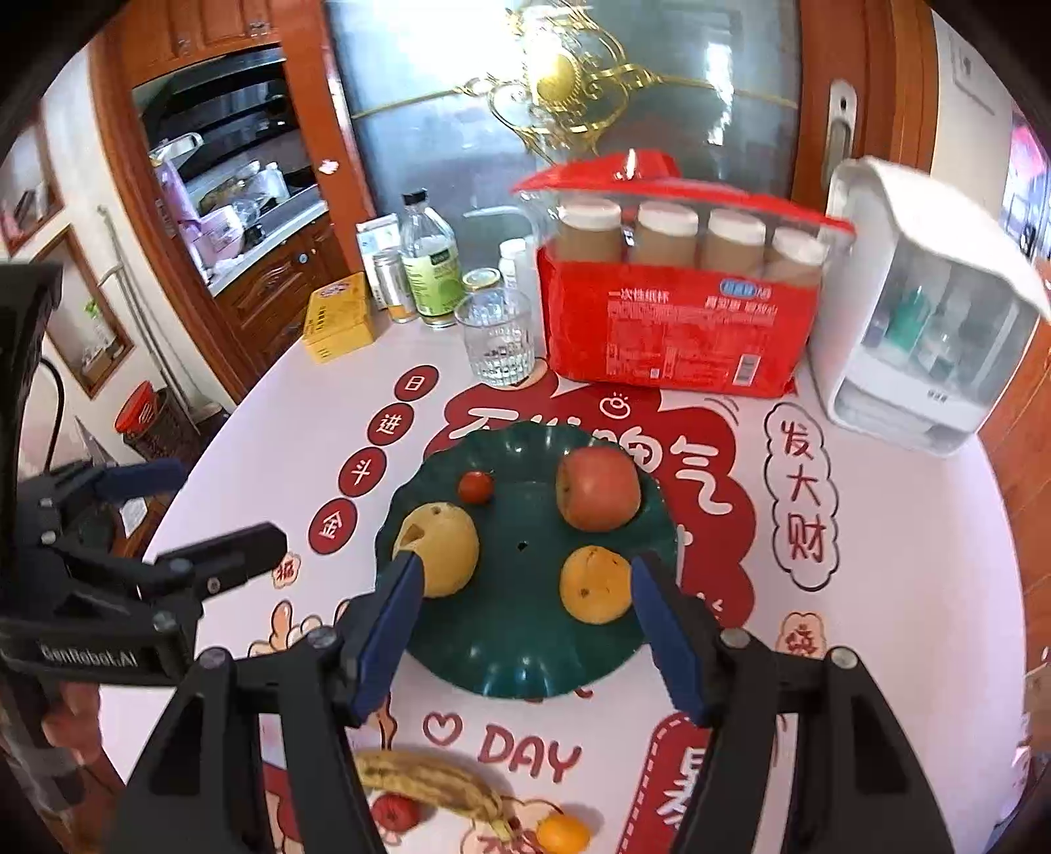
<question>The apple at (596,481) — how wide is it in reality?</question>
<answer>6.5 cm</answer>
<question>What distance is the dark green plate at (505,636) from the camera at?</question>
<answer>27.7 cm</answer>
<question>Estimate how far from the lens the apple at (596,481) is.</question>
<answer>29.2 cm</answer>
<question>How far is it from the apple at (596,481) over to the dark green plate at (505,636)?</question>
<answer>13.4 cm</answer>
